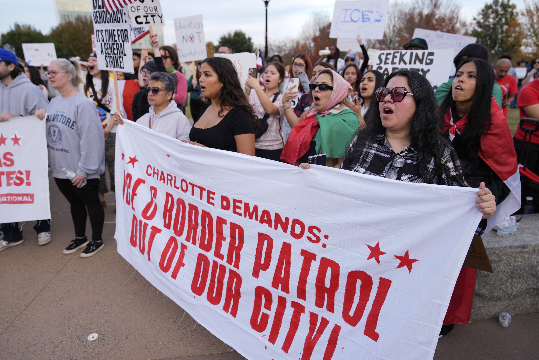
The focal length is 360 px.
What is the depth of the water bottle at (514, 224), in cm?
245.3
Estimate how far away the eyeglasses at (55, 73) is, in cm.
299.4
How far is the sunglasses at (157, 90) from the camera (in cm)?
249.2
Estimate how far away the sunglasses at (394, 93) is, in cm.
148.7
